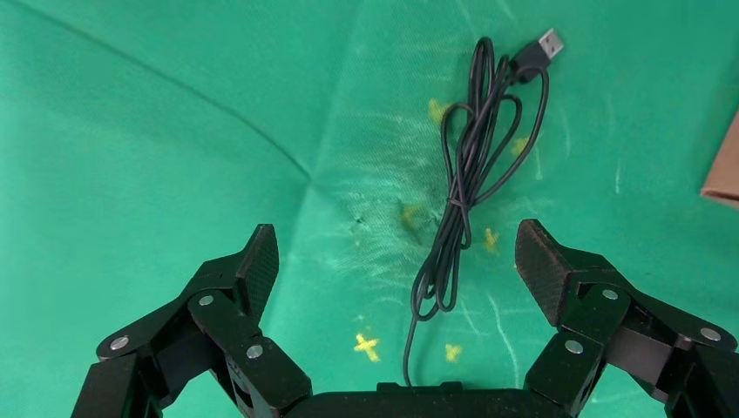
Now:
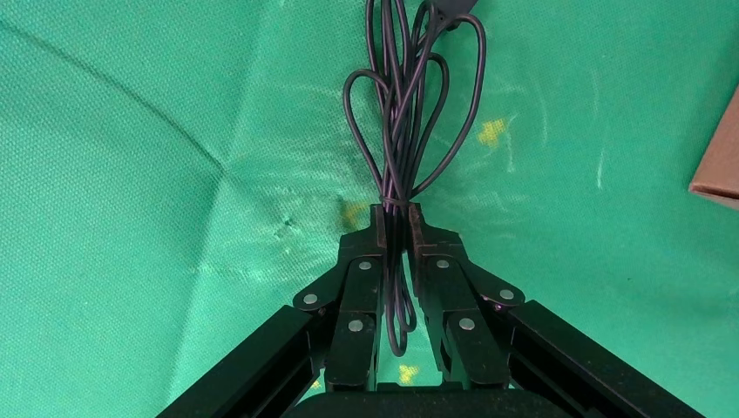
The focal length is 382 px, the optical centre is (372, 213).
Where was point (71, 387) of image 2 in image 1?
hidden
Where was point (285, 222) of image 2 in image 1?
[357, 220]
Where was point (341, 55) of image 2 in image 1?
[402, 89]
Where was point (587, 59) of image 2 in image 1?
[603, 86]
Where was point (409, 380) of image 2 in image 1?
[454, 360]
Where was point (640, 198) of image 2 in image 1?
[654, 202]
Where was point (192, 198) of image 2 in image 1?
[286, 200]
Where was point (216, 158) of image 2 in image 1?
[306, 170]
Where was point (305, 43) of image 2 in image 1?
[375, 80]
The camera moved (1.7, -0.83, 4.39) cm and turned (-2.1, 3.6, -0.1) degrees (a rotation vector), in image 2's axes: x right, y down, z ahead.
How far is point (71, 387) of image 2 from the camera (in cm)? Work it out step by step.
Same point in image 1: hidden, so can't triangulate
Depth ≈ 17.7 cm
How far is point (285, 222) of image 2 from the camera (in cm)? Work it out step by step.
Same point in image 1: (357, 220)
Lens distortion: small
Corrected for the turn = (357, 220) rotated by (2.1, -3.6, 0.1) degrees = (333, 206)
Shift in x = 333 − 285 = 48 px
Pixels from centre = 333 − 372 = -39 px
Depth = (focal length × move right − pixels from centre × move ahead) ÷ shift = (382 × 1.7 − (-39) × 4.39) ÷ 48 = (649.4 − (-171.21)) ÷ 48 = 820.61 ÷ 48 = 17.1 cm
